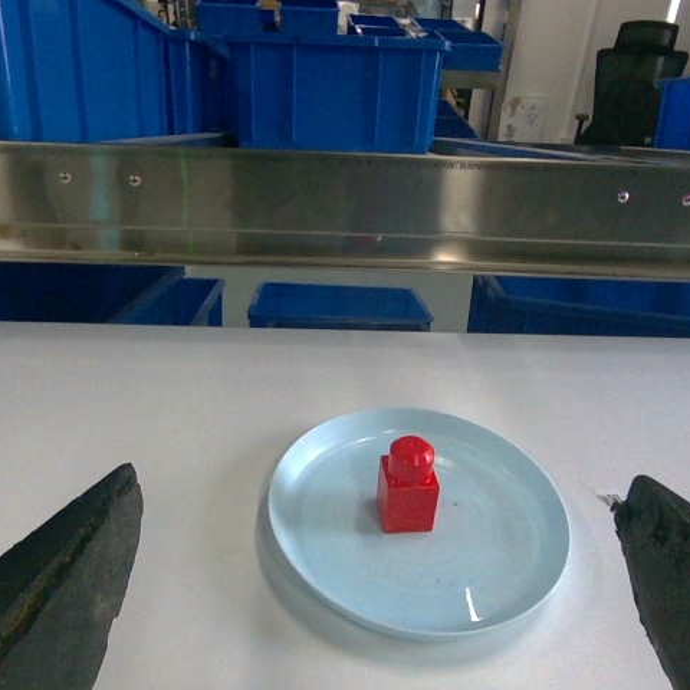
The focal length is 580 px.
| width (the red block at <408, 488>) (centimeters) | 4 |
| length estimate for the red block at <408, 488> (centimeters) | 6 |
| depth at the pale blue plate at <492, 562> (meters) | 0.34 |
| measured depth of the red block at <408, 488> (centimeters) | 34 |
